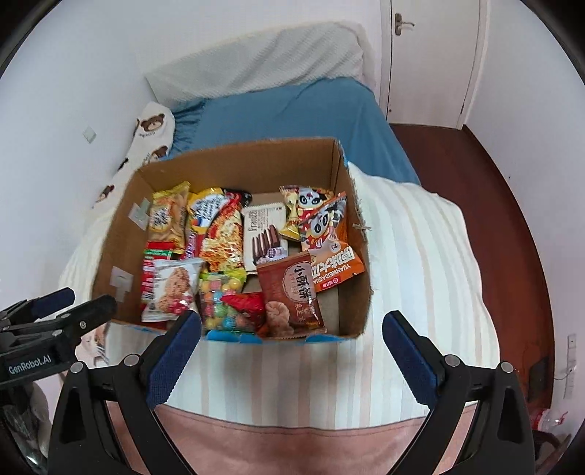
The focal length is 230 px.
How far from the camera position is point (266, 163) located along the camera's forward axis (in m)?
0.337

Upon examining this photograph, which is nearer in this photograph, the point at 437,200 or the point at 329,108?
the point at 437,200

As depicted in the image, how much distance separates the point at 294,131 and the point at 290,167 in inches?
34.95

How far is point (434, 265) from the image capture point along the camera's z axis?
0.327 m

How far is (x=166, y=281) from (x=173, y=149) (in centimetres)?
126.2

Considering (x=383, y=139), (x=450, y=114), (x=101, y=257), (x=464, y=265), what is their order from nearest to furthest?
(x=101, y=257)
(x=464, y=265)
(x=383, y=139)
(x=450, y=114)

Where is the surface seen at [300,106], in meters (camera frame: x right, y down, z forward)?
(0.043, -0.862, 1.188)

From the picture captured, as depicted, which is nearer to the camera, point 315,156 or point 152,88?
point 315,156

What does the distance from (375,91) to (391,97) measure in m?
0.178

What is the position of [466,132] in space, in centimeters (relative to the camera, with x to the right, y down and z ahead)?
(183.5, -122.5, 162.6)

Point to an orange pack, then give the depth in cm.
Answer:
(338,270), 24.6 cm

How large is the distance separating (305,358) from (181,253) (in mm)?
251

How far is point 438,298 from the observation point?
0.301 m

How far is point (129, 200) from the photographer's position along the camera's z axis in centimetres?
31.2

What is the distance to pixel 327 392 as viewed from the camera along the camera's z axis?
0.861 feet

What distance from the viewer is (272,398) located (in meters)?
0.266

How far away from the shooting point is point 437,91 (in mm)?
1370

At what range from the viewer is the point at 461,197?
1.359 metres
